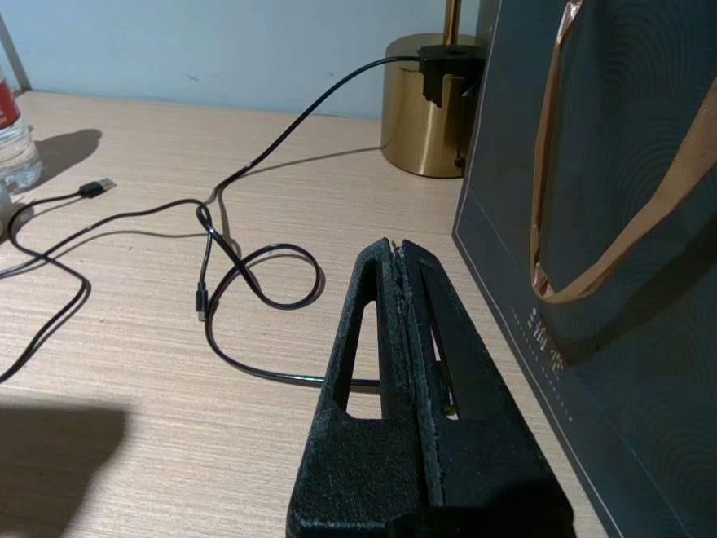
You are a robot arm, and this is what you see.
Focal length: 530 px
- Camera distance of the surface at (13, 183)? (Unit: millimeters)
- 477 millimeters
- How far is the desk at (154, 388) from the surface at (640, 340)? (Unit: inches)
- 11.0 inches
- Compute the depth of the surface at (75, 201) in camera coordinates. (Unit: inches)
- 19.0 inches
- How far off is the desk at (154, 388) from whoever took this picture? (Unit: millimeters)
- 333 millimeters
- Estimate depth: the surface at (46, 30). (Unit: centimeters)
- 59.9 centimeters
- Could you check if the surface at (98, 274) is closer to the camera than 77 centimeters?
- yes
